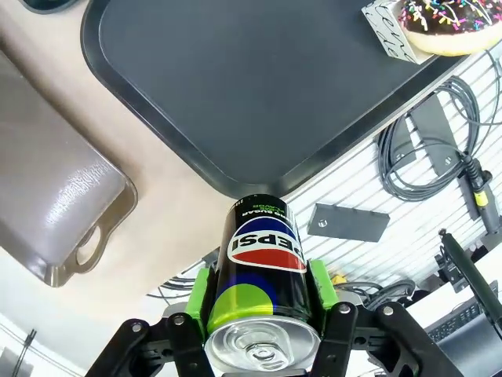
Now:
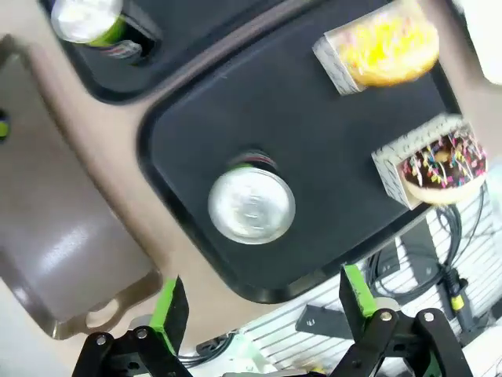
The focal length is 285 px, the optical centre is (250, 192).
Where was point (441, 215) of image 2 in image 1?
[456, 98]
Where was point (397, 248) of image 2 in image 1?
[410, 133]
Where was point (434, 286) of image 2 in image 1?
[455, 179]
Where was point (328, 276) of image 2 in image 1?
[327, 162]
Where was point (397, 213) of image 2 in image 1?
[403, 78]
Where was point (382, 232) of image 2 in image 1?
[389, 104]
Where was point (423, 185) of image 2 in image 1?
[431, 30]
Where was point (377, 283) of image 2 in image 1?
[392, 174]
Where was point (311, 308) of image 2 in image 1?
[321, 207]
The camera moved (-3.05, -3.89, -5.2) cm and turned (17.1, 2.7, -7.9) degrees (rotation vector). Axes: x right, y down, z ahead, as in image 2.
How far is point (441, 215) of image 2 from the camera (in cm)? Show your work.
Match in image 1: (456, 98)
Lens distortion: too large to triangulate
Depth ≈ 46.6 cm
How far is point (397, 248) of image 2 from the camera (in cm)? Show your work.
Match in image 1: (410, 133)
Lens distortion: too large to triangulate
Depth ≈ 47.3 cm
